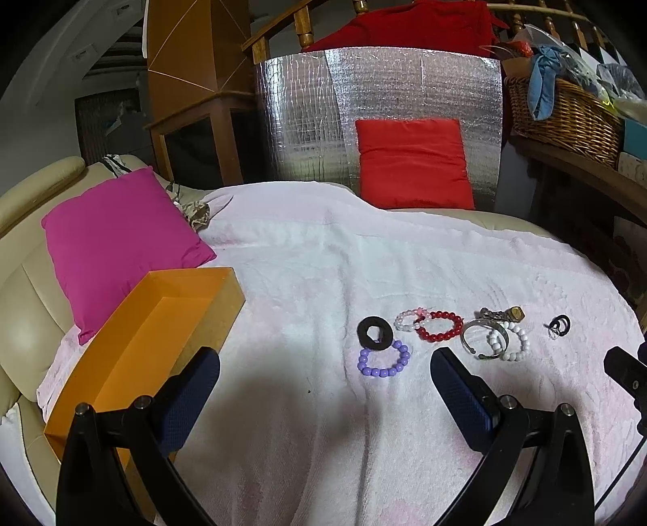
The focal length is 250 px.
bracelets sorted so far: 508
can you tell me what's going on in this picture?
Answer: two black grippers hover over a sofa draped in a pale cloth, with some bracelets and other round items, an open orange box and bright cushions on it.
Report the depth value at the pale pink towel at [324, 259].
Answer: 465 millimeters.
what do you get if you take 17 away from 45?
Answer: 28
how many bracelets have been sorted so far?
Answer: 508 bracelets
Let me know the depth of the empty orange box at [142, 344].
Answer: 313 millimeters.
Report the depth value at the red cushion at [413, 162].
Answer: 737 millimeters.
